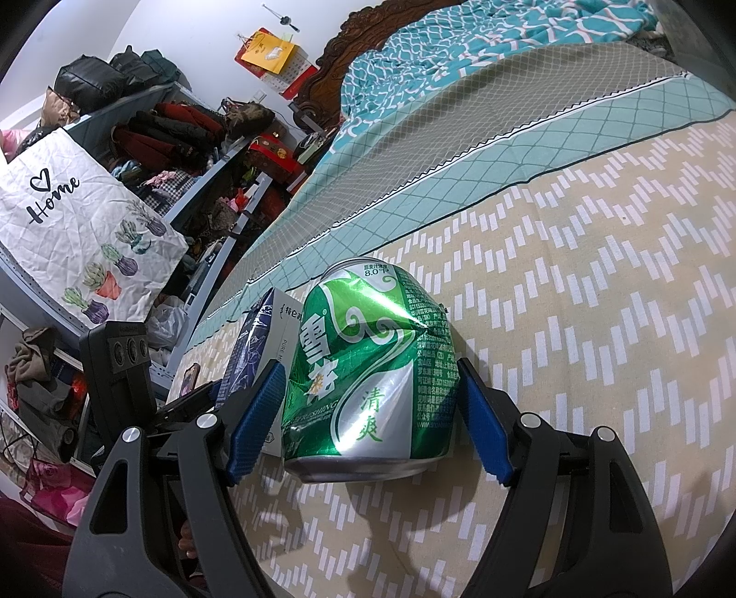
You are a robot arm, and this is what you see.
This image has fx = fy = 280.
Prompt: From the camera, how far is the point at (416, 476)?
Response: That's 11 cm.

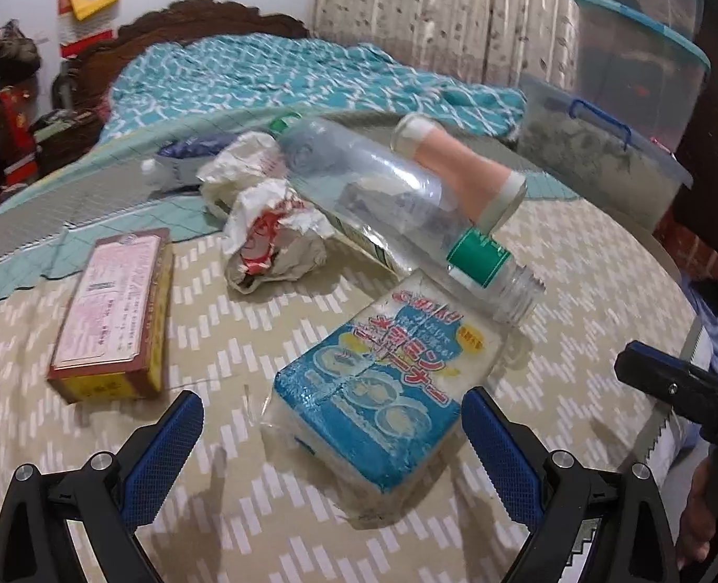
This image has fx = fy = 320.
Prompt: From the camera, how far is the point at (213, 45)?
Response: That's 141 cm.

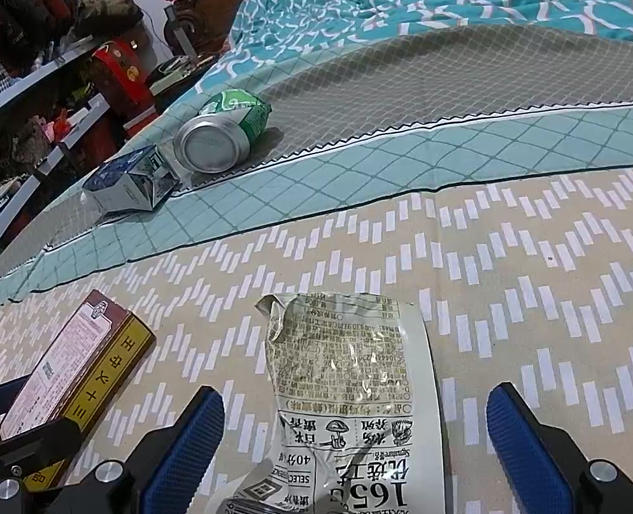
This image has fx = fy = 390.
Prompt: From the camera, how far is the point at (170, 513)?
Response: That's 7 cm.

